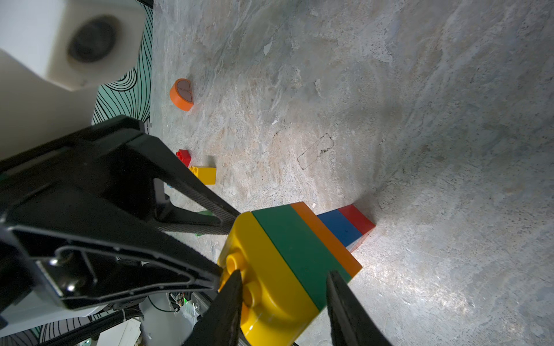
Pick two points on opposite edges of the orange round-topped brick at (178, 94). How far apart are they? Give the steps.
Physical size: about 4.7 cm
Opposite edges: (170, 96), (191, 93)
Size in pixels = sqrt((191 - 170)^2 + (96 - 93)^2) = 21 px
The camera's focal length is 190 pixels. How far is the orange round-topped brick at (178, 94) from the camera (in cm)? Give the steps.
Depth = focal length * physical size / size in pixels = 190 * 4.7 / 21 = 42.5 cm
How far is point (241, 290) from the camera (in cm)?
9.1
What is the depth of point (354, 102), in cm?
21.9
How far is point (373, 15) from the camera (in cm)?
20.6
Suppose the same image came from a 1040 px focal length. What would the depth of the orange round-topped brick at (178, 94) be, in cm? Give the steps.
Depth = focal length * physical size / size in pixels = 1040 * 4.7 / 21 = 232.8 cm
